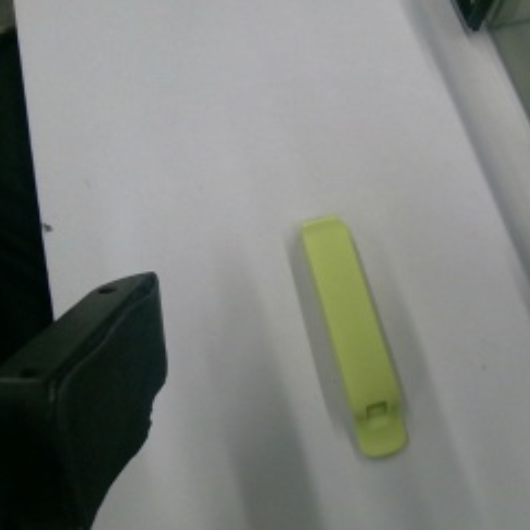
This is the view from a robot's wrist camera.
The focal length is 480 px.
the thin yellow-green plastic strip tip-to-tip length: 68 mm.
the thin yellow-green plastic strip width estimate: 13 mm.
